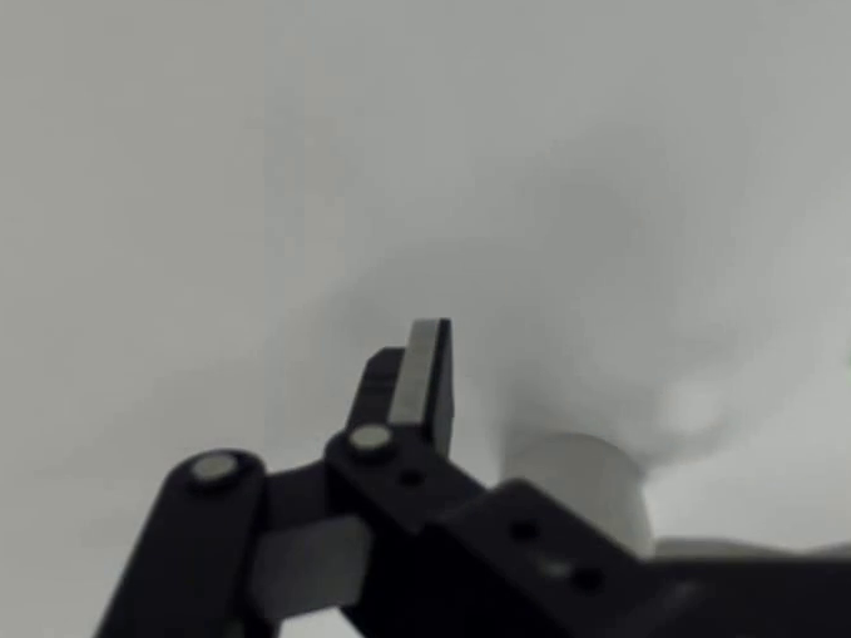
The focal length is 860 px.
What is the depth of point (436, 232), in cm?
33.0
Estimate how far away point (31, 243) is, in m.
0.353
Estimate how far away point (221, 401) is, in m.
0.380
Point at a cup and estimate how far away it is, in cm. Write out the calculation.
Location: (582, 483)
Edges: (521, 440), (647, 512)
Apparent size = √((647 - 521)² + (512 - 440)²) = 145 px
Real size ≈ 6.2 cm
Distance from the camera = focal length · real size / apparent size = 860 · 6.2 / 145 = 36.8 cm
